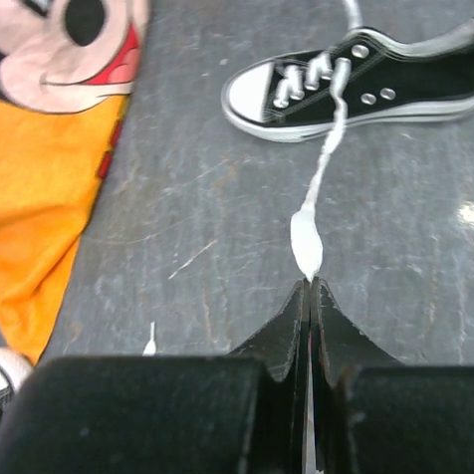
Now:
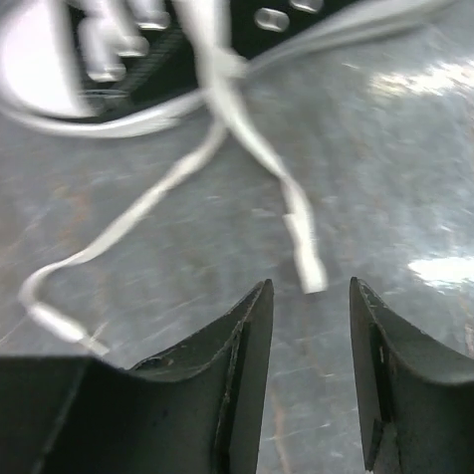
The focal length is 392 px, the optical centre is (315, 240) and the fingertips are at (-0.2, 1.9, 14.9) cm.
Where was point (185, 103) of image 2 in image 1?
[311, 129]
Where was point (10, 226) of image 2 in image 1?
[190, 173]
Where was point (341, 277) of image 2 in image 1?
[363, 250]
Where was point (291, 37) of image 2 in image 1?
[376, 111]
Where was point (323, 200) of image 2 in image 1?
[367, 203]
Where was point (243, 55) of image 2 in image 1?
[348, 114]
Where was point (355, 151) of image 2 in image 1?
[394, 180]
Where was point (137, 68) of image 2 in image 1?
[294, 104]
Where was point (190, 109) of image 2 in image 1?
[312, 134]
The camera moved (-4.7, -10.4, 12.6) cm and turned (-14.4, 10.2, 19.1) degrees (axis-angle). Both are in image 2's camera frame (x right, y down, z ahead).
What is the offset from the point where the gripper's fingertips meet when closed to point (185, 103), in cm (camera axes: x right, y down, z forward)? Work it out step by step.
Same point in image 1: (311, 129)
Lens distortion: small
With the camera's turn undone = (311, 129) rotated by (14.4, -10.2, -19.1) degrees = (177, 30)
Parallax in y = 30 − 103 = -73 px
Pixels from centre = 30 − 240 = -210 px
Depth = (focal length × move down − pixels from centre × move ahead) / parallax = (392 × (-10.4) − (-210) × 12.6) / (-73) = (-4076.8 − (-2646)) / (-73) = -1430.8 / (-73) = 19.6 cm
Right of the camera = (x − centre x) × depth / focal length = (185 − 315) × 19.6 / 392 = -6.5 cm
Down from the camera = (y − centre y) × depth / focal length = (103 − 240) × 19.6 / 392 = -6.9 cm
Offset = (right, down, depth) − fingertips = (-6.5, -6.9, 19.6) − (-0.2, 1.9, 14.9) = (-6.3, -8.8, 4.7) cm
Between the fingers? no
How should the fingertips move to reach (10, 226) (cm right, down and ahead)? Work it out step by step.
Same point in image 1: (190, 173)
Lens distortion: small
With the camera's turn undone = (190, 173) rotated by (14.4, -10.2, -19.1) degrees = (61, 122)
Parallax in y = 122 − 226 = -104 px
Pixels from centre = 122 − 240 = -118 px
Depth = (focal length × move down − pixels from centre × move ahead) / parallax = (392 × (-10.4) − (-118) × 12.6) / (-104) = (-4076.8 − (-1486.8)) / (-104) = -2590 / (-104) = 24.9 cm
Right of the camera ≈ -19.7 cm
Down from the camera ≈ -0.9 cm
Offset = (right, down, depth) − fingertips = (-19.7, -0.9, 24.9) − (-0.2, 1.9, 14.9) = (-19.5, -2.8, 10.0) cm
Between the fingers? no
